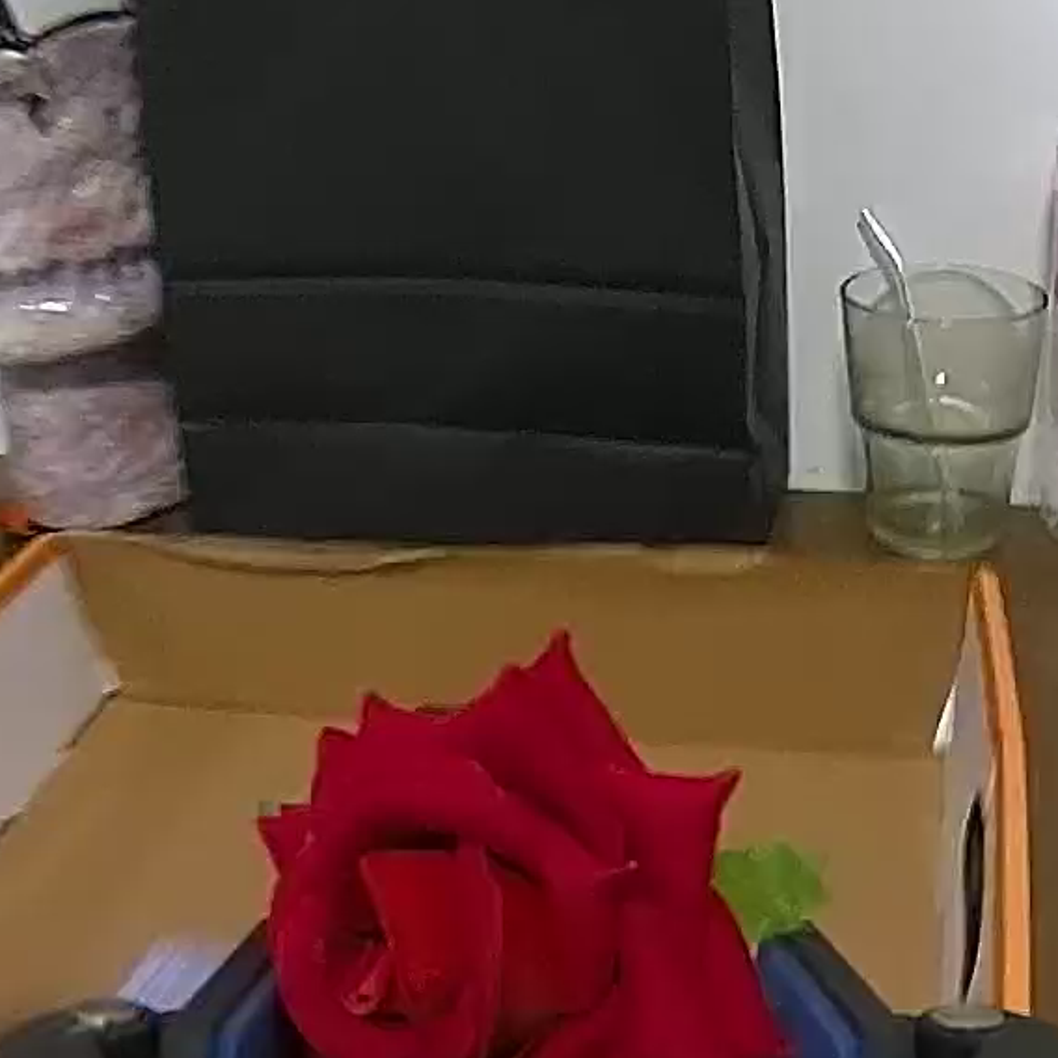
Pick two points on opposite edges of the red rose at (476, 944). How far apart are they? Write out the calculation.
Actual size ≈ 4.1 cm
Edges: (277, 983), (718, 897)
Size in pixels = sqrt((718 - 277)^2 + (983 - 897)^2) = 449 px
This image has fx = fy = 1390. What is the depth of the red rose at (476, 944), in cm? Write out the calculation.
Distance = focal length * actual size / size in pixels = 1390 * 4.1 / 449 = 12.7 cm
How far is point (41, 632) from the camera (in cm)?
48.0
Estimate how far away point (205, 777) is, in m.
0.476
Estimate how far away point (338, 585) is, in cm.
47.4
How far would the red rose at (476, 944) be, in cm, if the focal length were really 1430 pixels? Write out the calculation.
Distance = focal length * actual size / size in pixels = 1430 * 4.1 / 449 = 13.1 cm
